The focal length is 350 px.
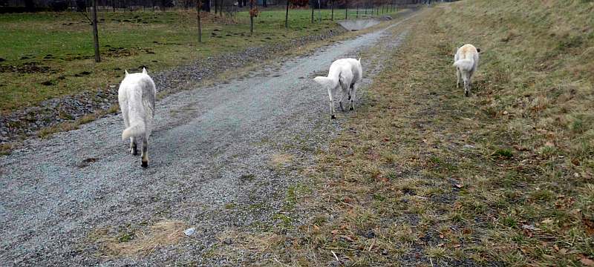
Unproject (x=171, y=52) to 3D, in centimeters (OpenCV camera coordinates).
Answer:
(-760, -491, 2089)

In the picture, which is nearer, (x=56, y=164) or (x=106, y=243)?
(x=106, y=243)

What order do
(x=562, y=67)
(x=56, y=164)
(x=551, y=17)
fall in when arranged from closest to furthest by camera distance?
(x=56, y=164) → (x=562, y=67) → (x=551, y=17)

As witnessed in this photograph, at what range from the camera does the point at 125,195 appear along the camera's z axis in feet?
18.2

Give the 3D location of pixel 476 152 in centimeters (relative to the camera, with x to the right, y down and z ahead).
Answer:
(358, 38, 690)

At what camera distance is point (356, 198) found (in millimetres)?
5379

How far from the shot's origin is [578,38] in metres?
11.6

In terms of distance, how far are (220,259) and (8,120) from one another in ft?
27.2

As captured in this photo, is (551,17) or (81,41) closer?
(551,17)

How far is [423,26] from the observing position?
40.6 meters

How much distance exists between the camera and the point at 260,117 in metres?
9.81

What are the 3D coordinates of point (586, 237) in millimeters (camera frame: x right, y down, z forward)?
(3485, 1257, 4168)

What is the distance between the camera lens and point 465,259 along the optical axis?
403 centimetres

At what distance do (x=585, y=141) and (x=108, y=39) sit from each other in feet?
91.3

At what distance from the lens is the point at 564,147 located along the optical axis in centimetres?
650

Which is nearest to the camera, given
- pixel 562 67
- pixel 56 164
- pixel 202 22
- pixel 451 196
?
pixel 451 196

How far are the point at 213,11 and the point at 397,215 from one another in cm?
6147

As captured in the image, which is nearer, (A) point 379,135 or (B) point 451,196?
(B) point 451,196

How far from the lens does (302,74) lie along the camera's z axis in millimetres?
16203

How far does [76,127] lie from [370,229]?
26.4 ft

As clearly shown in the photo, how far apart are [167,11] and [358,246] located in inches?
2019

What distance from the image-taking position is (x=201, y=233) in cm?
457

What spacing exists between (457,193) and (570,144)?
2924mm
